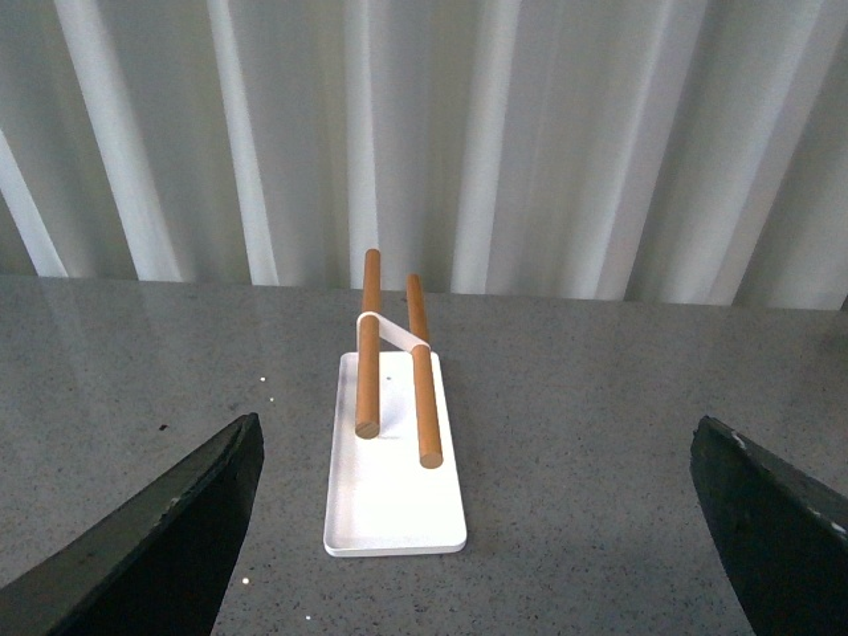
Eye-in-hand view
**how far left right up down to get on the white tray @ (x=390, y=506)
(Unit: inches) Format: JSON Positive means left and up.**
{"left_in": 1.4, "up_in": -10.3}

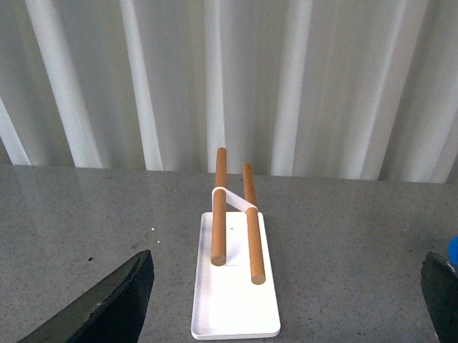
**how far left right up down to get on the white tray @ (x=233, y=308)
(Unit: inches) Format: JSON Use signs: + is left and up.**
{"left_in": 1.4, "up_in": -10.4}

